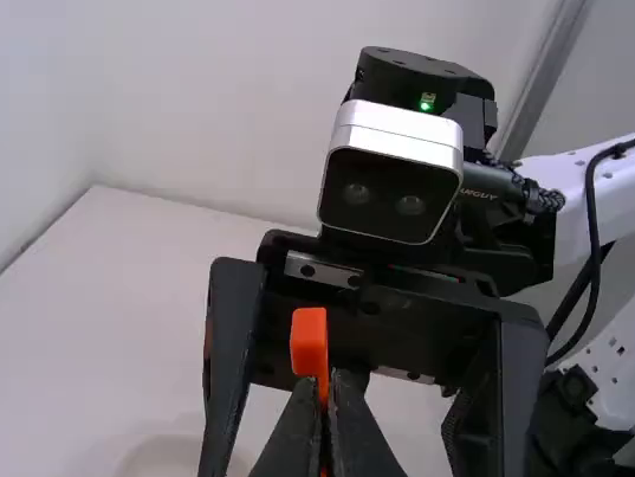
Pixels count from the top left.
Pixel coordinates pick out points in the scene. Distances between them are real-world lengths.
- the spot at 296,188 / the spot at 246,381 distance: 803 millimetres
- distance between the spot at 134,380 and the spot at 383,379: 333 millimetres
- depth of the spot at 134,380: 561 millimetres
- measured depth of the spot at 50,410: 504 millimetres
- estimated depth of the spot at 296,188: 938 millimetres
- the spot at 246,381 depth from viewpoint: 149 millimetres
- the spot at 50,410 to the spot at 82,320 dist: 143 millimetres
